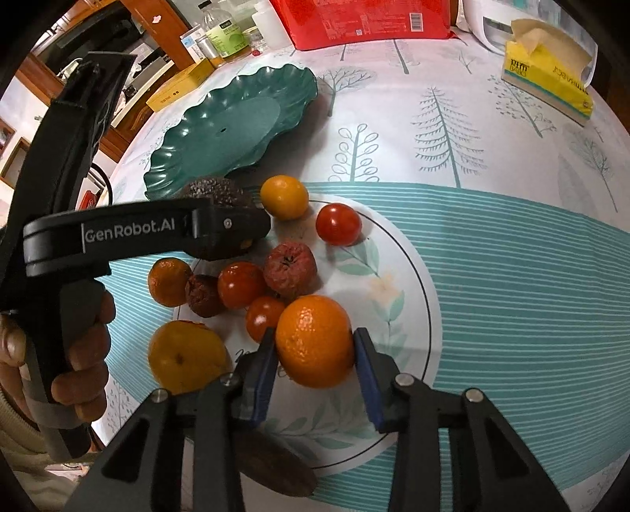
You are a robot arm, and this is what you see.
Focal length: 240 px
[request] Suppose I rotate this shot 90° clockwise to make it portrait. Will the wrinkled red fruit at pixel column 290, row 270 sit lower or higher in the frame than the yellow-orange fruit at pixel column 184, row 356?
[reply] lower
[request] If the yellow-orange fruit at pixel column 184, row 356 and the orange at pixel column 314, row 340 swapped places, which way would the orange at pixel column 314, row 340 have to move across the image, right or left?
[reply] left
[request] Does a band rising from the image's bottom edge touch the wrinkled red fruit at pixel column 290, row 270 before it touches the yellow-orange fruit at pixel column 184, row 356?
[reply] no
